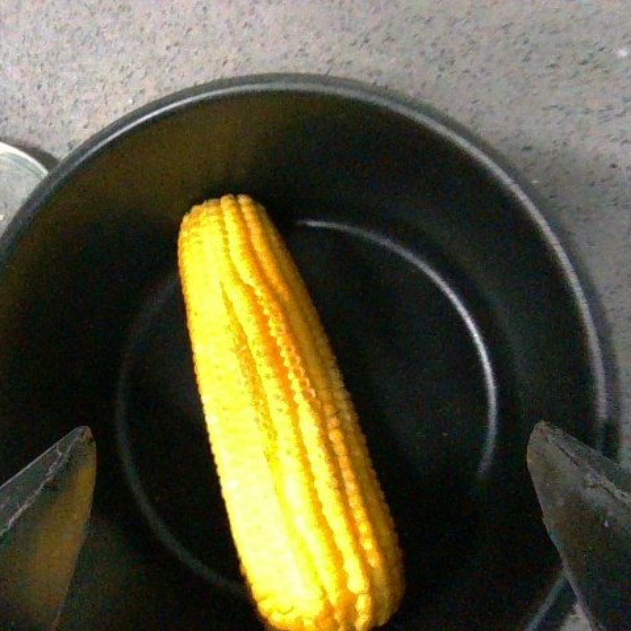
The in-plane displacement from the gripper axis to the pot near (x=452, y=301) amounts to 6.1 cm right and 2.1 cm down.
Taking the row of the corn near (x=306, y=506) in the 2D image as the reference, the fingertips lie above it.
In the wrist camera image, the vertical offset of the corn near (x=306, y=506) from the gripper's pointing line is 5.1 cm down.
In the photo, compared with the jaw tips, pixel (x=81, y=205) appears higher.
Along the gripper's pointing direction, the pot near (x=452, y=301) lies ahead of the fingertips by 9.7 cm.
